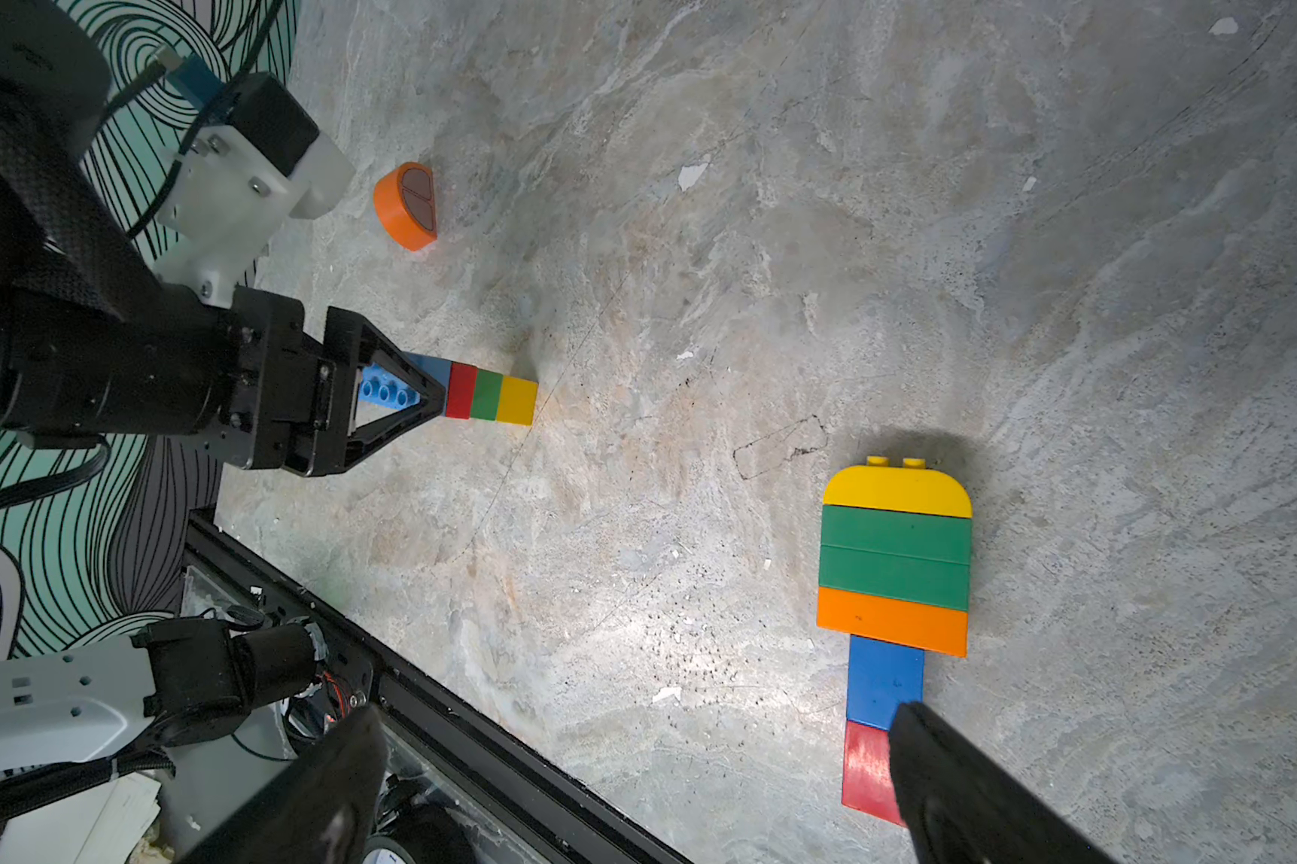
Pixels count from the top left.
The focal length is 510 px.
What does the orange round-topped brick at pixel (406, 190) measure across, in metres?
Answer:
approximately 0.048 metres
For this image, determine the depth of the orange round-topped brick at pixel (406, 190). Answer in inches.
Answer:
approximately 17.2 inches
